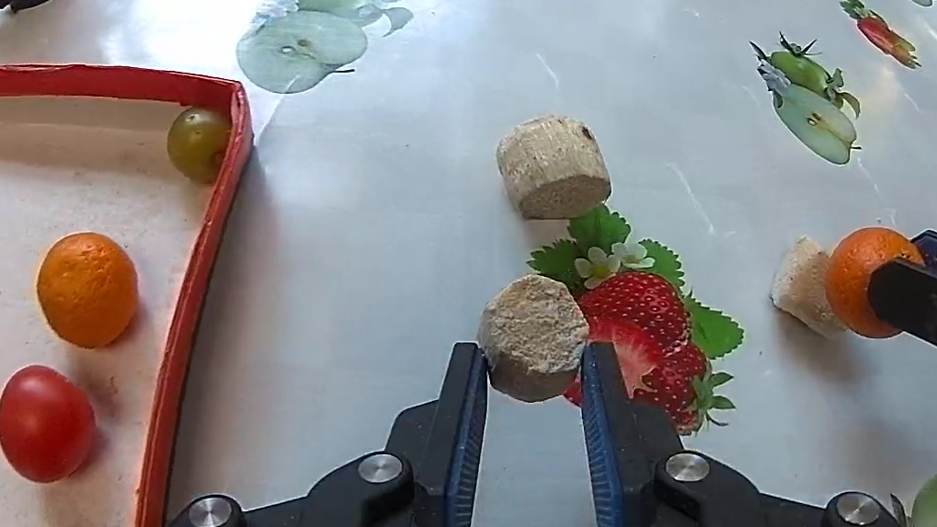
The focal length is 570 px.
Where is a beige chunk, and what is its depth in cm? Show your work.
Location: (536, 330)
Edges: (511, 396), (551, 278)
Span in the image = √((551 - 511)² + (396 - 278)²) = 125 px
Actual span ≈ 2.8 cm
Distance = focal length × actual span / span in the image = 570 × 2.8 / 125 = 12.8 cm
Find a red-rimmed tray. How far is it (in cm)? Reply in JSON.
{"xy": [55, 172], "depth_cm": 16.6}
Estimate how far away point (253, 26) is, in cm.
23.5
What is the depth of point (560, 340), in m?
0.12
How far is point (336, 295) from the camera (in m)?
0.17
